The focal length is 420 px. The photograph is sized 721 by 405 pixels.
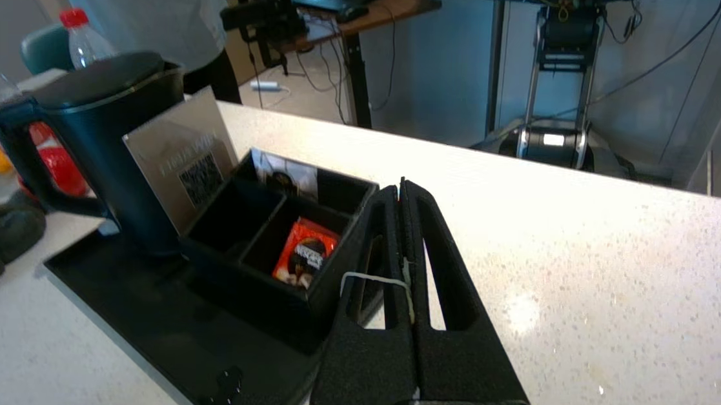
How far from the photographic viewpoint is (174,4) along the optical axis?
97.7 centimetres

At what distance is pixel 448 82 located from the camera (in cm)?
162.5

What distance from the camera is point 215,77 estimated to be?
1.125 meters

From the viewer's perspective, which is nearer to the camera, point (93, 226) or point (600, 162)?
point (93, 226)

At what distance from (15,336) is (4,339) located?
0.037 feet

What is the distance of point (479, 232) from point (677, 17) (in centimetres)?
114.4

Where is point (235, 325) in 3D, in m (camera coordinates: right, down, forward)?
(-0.118, 0.117, 0.391)

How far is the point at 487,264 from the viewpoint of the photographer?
0.403 metres

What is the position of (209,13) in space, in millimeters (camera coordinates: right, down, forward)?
(-379, -476, 1060)

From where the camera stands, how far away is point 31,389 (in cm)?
37.1

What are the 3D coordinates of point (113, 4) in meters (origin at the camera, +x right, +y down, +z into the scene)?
(-0.538, -0.432, 0.918)

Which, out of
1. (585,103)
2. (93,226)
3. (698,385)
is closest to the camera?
(698,385)

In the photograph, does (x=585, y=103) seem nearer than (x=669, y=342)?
No

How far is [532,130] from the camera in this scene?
1.160 meters

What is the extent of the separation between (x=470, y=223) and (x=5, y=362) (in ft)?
1.583

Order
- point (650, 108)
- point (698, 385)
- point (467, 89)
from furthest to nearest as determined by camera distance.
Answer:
point (467, 89)
point (650, 108)
point (698, 385)

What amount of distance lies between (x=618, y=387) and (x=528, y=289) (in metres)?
0.102

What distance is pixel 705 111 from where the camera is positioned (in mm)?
1205

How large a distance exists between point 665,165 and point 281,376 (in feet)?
5.158

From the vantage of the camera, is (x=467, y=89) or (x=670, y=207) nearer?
(x=670, y=207)

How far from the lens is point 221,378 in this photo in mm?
351

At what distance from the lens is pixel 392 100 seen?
1.820 m

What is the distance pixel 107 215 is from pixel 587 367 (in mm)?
503
